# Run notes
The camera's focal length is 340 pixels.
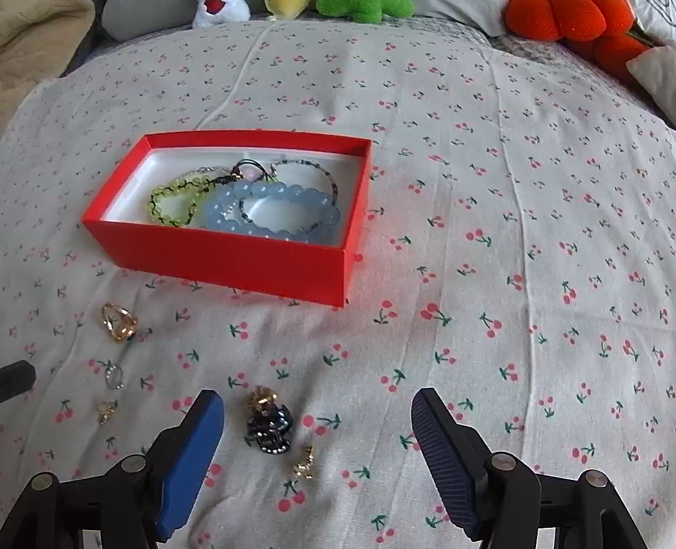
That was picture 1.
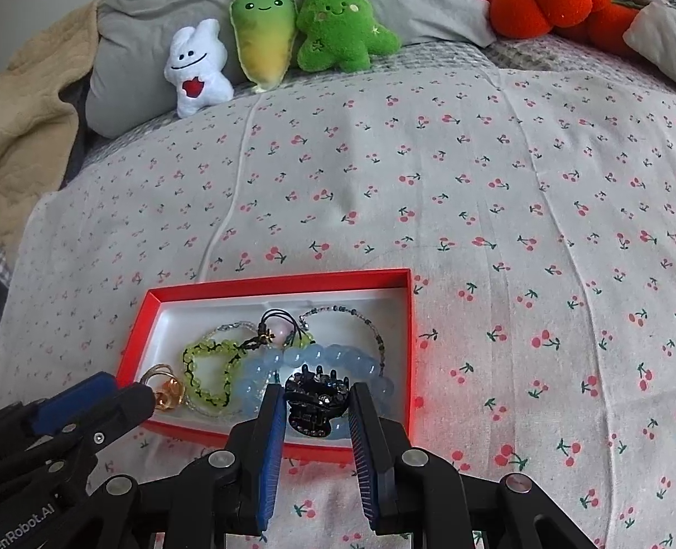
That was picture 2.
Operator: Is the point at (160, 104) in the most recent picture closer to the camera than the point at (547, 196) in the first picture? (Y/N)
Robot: N.
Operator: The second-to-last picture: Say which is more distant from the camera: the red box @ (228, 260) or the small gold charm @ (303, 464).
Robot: The red box.
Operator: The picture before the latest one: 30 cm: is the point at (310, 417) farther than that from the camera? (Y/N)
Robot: N.
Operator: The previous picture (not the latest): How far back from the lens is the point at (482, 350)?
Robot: 18.1 cm.
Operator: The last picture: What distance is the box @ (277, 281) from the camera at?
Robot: 19.3 cm.
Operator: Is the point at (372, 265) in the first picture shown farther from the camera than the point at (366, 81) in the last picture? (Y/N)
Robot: N.
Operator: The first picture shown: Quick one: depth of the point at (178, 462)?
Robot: 6.7 cm.
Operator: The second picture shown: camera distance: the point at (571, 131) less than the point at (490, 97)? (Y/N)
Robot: Y.
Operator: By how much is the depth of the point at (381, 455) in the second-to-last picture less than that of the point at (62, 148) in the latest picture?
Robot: 43.2 cm.
